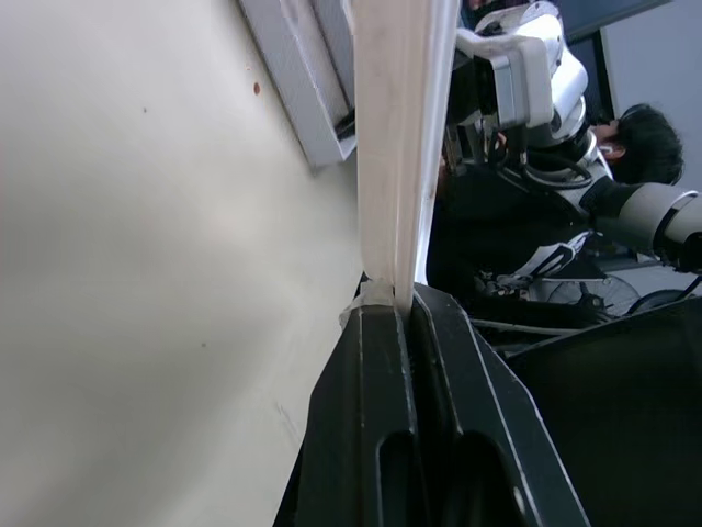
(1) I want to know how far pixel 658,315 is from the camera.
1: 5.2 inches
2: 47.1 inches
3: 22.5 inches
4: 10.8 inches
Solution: 4
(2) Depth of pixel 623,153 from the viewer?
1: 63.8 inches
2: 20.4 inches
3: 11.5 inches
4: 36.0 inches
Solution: 4
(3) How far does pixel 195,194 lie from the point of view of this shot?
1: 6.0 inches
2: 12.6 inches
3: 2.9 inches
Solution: 1
